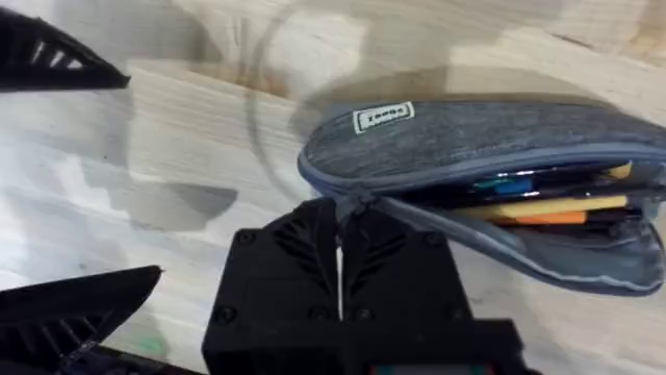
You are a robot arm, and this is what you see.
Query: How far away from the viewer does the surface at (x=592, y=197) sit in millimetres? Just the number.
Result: 239
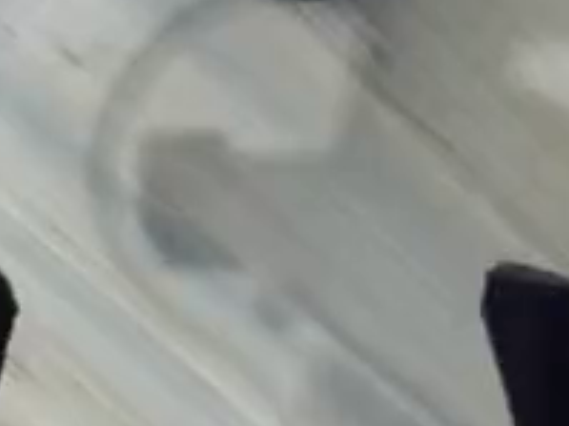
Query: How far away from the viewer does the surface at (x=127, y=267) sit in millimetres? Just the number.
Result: 462
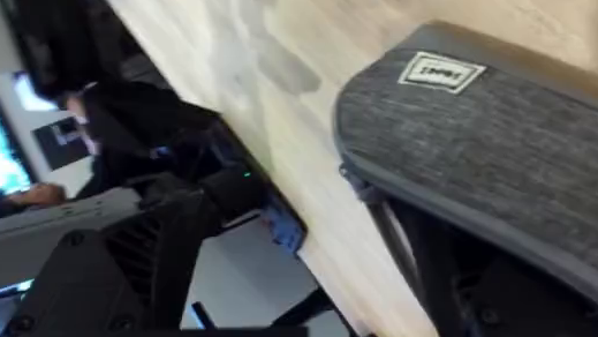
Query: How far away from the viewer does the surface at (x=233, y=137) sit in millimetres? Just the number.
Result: 540
